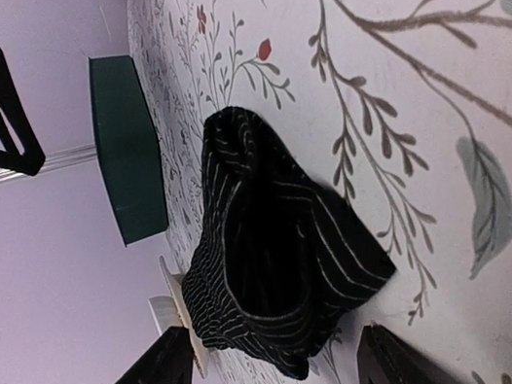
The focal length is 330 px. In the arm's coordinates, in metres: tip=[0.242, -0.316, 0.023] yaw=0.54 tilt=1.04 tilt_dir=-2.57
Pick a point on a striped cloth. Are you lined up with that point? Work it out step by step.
Striped cloth: at (285, 261)
Going straight down, the gripper lands at: (345, 309)
Offset right in the image ≈ -0.010 m
Offset up in the image ≈ 0.024 m
Image right, in the arm's axes = (cos(yaw), sin(yaw)) = (cos(0.54), sin(0.54)) = (0.858, 0.514)
Image up, in the arm's axes = (-sin(yaw), cos(yaw)) = (-0.514, 0.858)
Move = offset right × image right + offset up × image up = -0.010 × (0.858, 0.514) + 0.024 × (-0.514, 0.858) = (-0.021, 0.015) m
New position = tip + move = (0.242, -0.316) + (-0.021, 0.015) = (0.221, -0.301) m
Length of the move = √((-0.021)² + 0.015²) = 0.026 m
Lined up (within 0.02 m)? 0.026 ≥ 0.02, so no
